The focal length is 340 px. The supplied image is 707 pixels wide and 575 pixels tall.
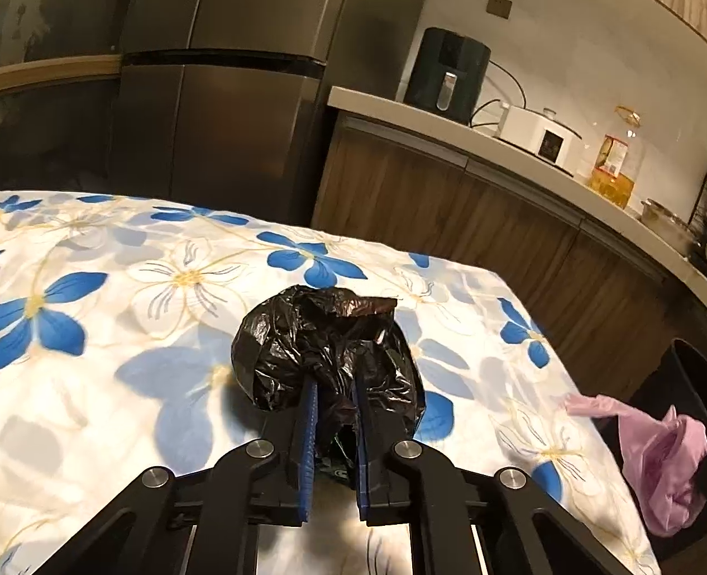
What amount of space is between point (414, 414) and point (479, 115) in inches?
44.85

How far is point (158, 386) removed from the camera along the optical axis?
0.14 meters

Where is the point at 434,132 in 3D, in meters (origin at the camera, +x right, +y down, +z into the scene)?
(0.173, -0.328, 0.657)

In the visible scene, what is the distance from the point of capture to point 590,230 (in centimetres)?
62.4

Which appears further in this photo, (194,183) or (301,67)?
(194,183)

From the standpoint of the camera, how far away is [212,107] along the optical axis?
0.67 meters

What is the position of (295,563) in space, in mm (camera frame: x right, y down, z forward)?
(-20, 101, 93)

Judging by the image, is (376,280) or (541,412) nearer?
(541,412)

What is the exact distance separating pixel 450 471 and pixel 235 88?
31.48 inches

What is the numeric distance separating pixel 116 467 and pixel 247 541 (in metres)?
0.10

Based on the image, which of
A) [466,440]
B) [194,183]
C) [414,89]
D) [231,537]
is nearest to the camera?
[231,537]

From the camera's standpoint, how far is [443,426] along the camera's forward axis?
0.17m

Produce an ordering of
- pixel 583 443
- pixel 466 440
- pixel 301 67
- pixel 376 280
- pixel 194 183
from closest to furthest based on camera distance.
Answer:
pixel 466 440 → pixel 583 443 → pixel 376 280 → pixel 301 67 → pixel 194 183

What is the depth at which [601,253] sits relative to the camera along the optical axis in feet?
2.07

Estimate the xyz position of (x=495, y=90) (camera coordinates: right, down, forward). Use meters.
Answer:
(0.514, -0.702, 0.993)

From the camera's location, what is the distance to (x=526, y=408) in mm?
219

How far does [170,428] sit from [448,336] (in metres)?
0.22

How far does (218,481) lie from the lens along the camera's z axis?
6.2 cm

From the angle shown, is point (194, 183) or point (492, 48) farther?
point (492, 48)

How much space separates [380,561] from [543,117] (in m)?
1.01

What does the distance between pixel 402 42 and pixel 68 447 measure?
1262 mm

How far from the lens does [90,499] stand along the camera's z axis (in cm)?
8.2

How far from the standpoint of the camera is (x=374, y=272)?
0.32 m
